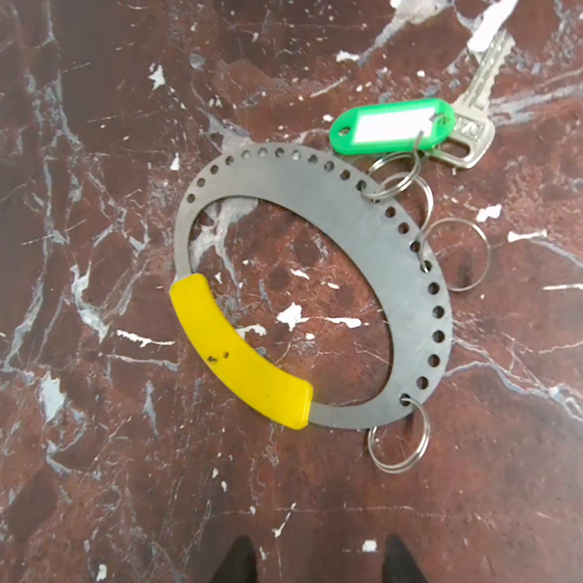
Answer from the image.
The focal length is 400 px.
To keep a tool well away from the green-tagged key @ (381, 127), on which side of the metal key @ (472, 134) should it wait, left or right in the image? right
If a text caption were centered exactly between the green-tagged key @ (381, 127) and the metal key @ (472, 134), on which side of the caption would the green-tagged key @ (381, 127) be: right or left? left
